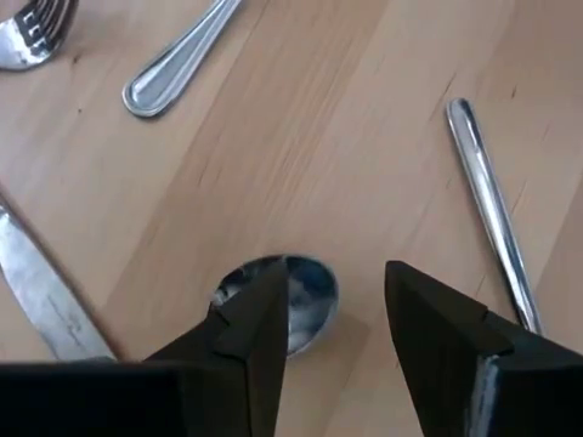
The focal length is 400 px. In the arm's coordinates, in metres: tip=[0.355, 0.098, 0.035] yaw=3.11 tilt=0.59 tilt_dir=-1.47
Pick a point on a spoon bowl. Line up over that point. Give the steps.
Spoon bowl: pixel (300, 298)
Where the gripper would land: (337, 287)
Offset right in the picture ≈ -0.012 m
Offset up in the picture ≈ -0.003 m
Picture right, in the arm's axes = (cos(yaw), sin(yaw)) = (cos(3.11), sin(3.11)) = (-1.000, 0.032)
Picture up, in the arm's axes = (-sin(yaw), cos(yaw)) = (-0.032, -1.000)
Move = offset right · picture right + offset up · picture up = -0.012 · (-1.000, 0.032) + (-0.003) · (-0.032, -1.000) = (0.012, 0.003) m
Target = tip + move = (0.355, 0.098) + (0.012, 0.003) = (0.367, 0.101) m
Distance to move = √(0.012² + 0.003²) = 0.012 m
Lined up already (within 0.02 m)? 0.012 < 0.02, so yes
